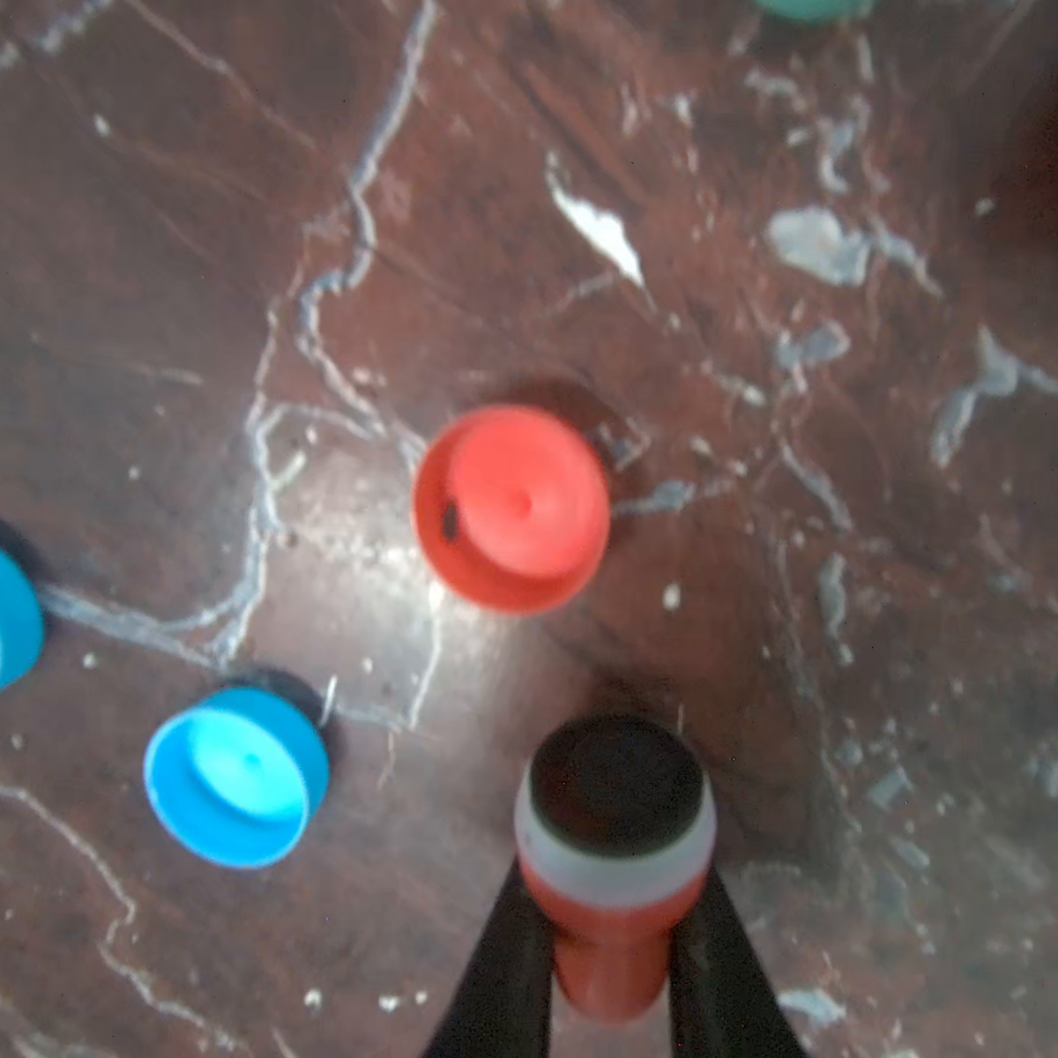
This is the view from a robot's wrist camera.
<question>Wider than 50 millimetres? I mean the loose red cap seen at (x=512, y=508). Return a boolean.</question>
<answer>False</answer>
<question>Could you tell me how far apart the red stamp seen at (x=614, y=843) and the loose red cap seen at (x=512, y=508) really are in mm?</question>
<answer>42 millimetres or so.</answer>
